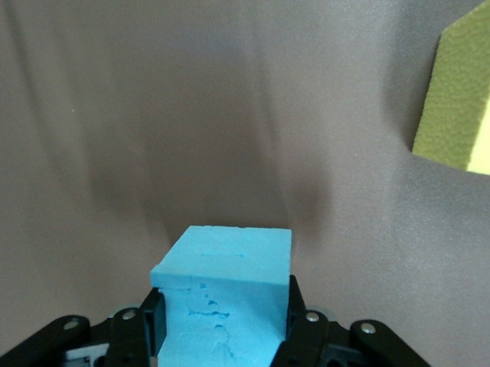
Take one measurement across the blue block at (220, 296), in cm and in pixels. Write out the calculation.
Actual size ≈ 5.3 cm
Endpoints: (165, 296), (288, 296)
Apparent size = 288 - 165 = 123 px
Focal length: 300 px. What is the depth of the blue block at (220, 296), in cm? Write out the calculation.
Distance = focal length · actual size / apparent size = 300 · 5.3 / 123 = 12.9 cm
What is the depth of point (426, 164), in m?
0.15
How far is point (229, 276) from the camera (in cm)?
12.6
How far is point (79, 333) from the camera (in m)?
0.10
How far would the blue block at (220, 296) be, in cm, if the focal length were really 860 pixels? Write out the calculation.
Distance = focal length · actual size / apparent size = 860 · 5.3 / 123 = 37.1 cm
